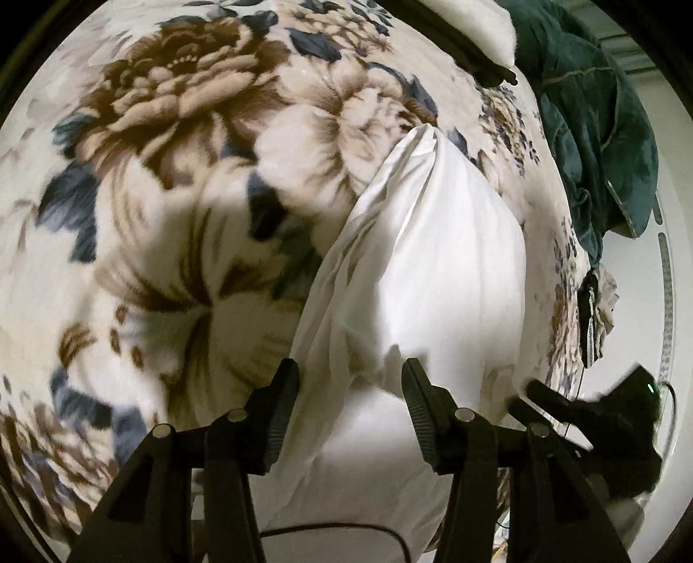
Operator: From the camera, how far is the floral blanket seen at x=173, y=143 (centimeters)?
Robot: Roughly 9.8 centimeters.
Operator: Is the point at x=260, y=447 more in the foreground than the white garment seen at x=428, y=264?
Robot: Yes.
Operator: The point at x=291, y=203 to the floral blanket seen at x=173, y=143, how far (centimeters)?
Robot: Roughly 7.5 centimeters.
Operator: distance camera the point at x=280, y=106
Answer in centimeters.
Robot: Roughly 12.6 centimeters.
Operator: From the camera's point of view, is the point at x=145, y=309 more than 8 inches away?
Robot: No.
